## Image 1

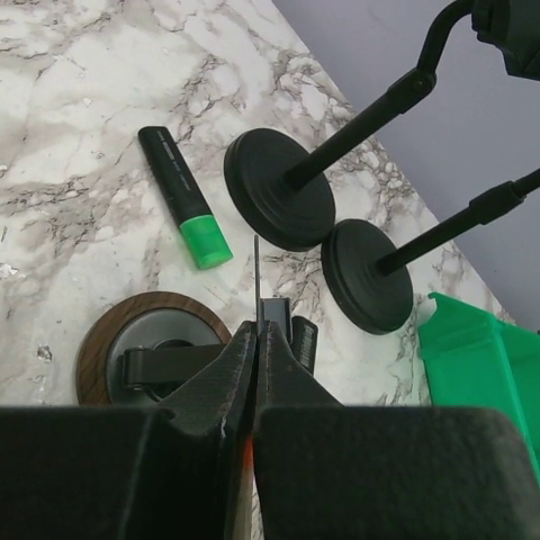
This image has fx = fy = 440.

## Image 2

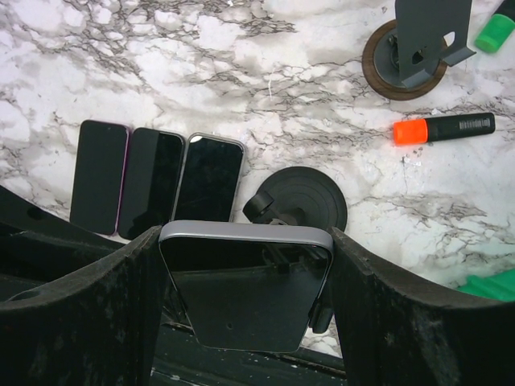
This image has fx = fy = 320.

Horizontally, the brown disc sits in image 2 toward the right.
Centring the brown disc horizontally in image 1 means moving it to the right.
